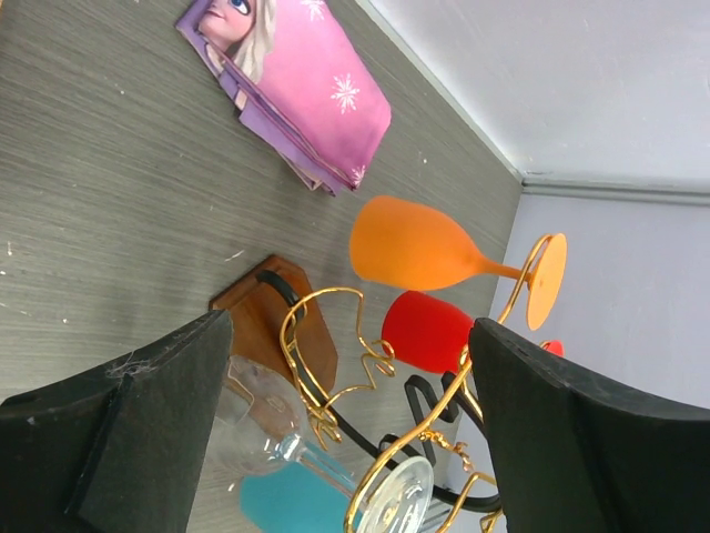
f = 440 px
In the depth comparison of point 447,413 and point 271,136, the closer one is point 447,413.
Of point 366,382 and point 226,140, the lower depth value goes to point 226,140.
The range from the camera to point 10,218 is 12 in.
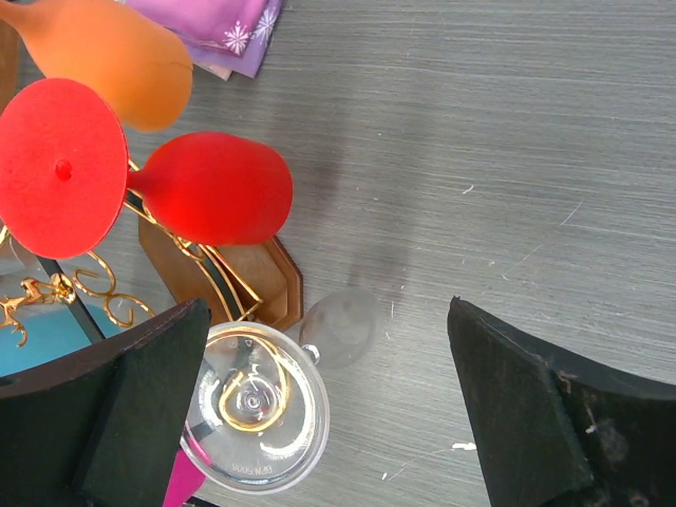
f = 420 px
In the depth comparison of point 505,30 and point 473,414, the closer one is point 473,414.
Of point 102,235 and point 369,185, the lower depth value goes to point 102,235.
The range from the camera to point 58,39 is 10 in.
